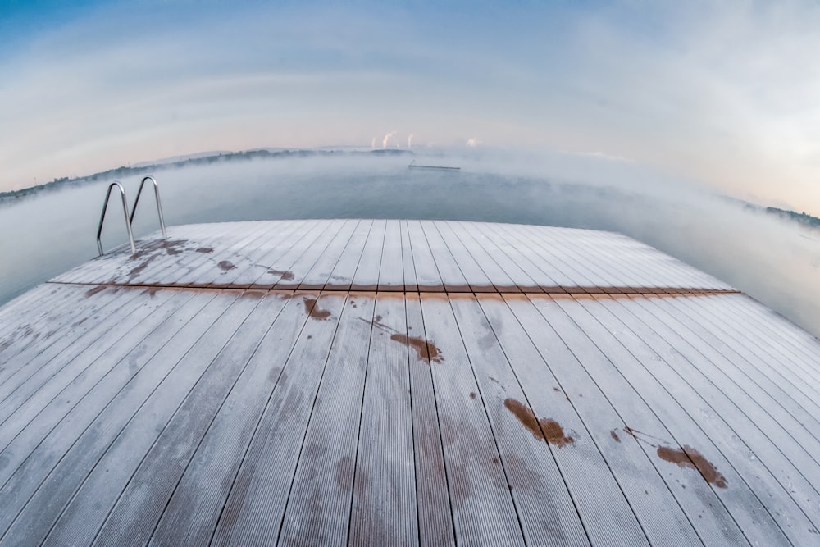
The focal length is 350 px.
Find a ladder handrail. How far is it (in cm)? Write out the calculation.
Location: (124, 212)
Endpoints: (101, 256), (116, 180)
Size in pixels = √((116 - 101)² + (256 - 180)²) = 77 px
True size ≈ 69.2 cm
Depth = focal length · true size / size in pixels = 350 · 69.2 / 77 = 314.5 cm
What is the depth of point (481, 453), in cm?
149.6
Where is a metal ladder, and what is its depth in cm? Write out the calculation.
Location: (133, 211)
Endpoints: (97, 243), (158, 185)
Size in pixels = √((158 - 97)² + (243 - 185)²) = 84 px
True size ≈ 75.8 cm
Depth = focal length · true size / size in pixels = 350 · 75.8 / 84 = 315.8 cm
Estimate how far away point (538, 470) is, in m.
1.457
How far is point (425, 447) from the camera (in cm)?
150.6
